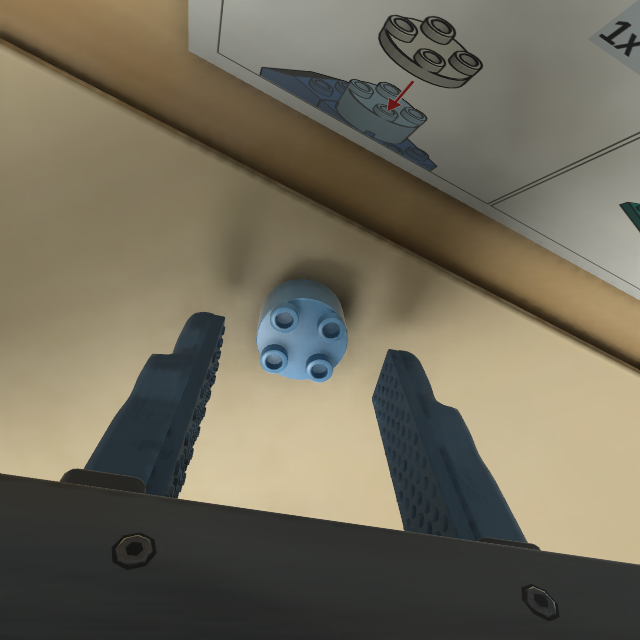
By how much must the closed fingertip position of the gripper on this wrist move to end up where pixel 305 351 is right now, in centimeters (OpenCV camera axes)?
(0.1, -0.2, 1.3)

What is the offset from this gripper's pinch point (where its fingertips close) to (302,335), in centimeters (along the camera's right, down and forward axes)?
(0.0, -0.7, 1.0)

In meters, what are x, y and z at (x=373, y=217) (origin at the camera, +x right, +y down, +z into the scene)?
(0.020, -0.038, 0.176)

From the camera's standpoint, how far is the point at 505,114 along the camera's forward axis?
4.71 inches

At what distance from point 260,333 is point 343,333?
2.8cm

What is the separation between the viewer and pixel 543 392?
0.200 metres

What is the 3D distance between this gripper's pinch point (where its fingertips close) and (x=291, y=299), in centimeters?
2.0

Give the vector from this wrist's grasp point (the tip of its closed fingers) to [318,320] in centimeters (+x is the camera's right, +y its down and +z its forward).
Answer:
(0.5, -1.2, 0.7)

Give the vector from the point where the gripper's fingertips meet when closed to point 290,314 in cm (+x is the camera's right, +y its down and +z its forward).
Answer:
(-0.4, -1.4, 0.2)

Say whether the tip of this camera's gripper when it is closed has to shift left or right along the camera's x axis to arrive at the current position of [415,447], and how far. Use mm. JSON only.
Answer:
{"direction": "right", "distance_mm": 28}

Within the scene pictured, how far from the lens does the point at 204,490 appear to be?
0.214m

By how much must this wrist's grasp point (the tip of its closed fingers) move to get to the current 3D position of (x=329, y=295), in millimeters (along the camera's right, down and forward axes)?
(9, -21, 16)

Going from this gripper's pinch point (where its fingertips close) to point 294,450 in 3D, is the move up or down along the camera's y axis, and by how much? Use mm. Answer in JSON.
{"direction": "down", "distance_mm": 44}

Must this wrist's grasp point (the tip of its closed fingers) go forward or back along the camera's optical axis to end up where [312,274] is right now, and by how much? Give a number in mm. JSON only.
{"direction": "forward", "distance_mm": 21}

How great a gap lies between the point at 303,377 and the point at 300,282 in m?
0.034

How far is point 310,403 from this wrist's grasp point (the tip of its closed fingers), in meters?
0.050

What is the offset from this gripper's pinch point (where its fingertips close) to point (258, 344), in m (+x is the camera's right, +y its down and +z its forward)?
(-0.015, -0.004, 0.011)

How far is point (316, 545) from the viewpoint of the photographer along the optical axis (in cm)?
6.0

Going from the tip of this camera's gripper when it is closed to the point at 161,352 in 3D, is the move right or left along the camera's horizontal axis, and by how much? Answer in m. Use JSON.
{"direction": "left", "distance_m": 0.056}

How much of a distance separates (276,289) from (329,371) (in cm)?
3.6
